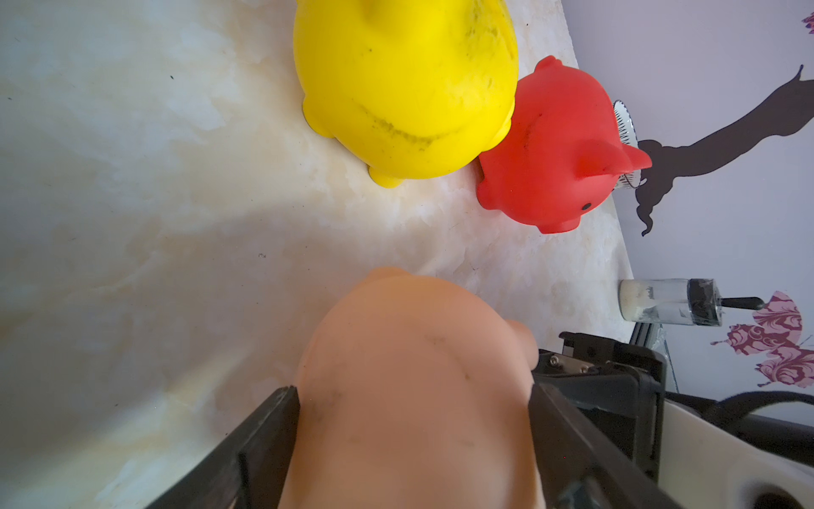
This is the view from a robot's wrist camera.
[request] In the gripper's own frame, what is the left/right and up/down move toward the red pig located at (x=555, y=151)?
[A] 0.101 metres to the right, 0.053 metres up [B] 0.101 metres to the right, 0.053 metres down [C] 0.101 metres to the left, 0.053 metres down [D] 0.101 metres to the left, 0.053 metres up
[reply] [A]
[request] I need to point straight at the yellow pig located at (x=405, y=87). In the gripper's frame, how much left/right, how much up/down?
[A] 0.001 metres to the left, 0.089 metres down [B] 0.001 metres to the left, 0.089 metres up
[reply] [B]
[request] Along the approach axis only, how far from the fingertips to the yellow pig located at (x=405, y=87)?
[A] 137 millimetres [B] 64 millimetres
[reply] [B]
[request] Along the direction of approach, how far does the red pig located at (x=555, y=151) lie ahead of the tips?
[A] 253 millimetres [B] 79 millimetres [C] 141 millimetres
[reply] [C]
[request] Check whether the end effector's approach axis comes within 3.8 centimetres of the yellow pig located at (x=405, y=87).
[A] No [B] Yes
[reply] [A]
